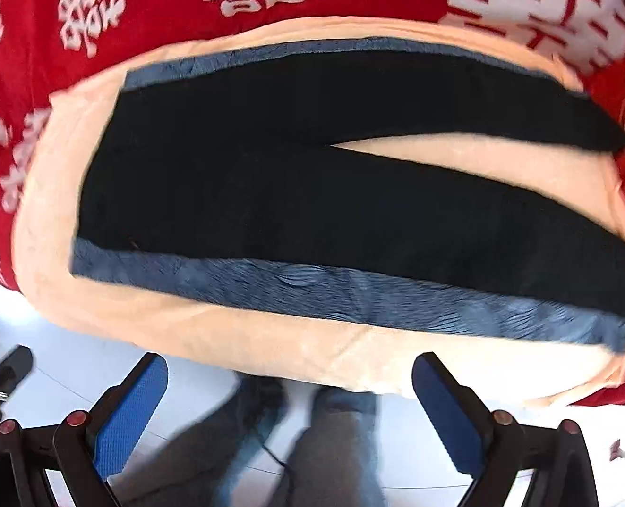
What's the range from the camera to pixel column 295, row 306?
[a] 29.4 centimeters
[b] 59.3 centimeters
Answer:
a
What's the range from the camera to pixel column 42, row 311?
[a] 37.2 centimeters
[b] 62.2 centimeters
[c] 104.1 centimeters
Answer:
a
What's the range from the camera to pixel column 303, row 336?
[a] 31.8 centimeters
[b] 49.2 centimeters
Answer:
a
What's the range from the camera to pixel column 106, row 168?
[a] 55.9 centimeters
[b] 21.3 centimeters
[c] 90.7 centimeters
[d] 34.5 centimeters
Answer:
d
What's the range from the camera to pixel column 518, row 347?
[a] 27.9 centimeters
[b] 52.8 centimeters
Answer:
a
